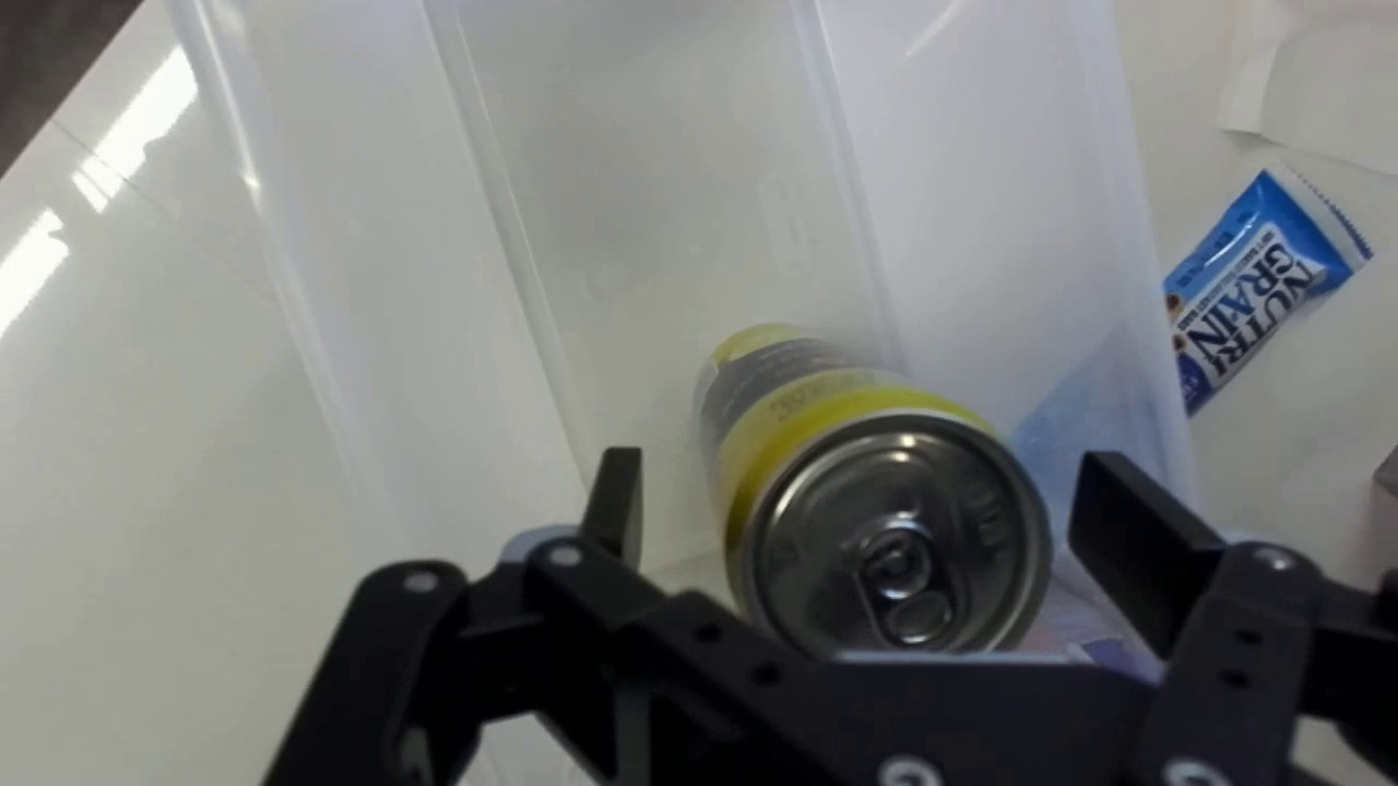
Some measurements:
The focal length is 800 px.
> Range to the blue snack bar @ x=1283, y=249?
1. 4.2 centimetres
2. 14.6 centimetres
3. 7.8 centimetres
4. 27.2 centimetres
4.
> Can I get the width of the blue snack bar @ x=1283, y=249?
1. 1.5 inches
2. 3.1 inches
1.
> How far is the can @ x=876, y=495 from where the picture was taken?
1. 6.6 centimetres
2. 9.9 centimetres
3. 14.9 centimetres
3.
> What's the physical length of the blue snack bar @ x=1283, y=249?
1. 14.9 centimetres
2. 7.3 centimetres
2.
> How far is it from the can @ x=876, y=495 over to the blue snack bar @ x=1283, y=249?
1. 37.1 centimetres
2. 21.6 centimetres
2.
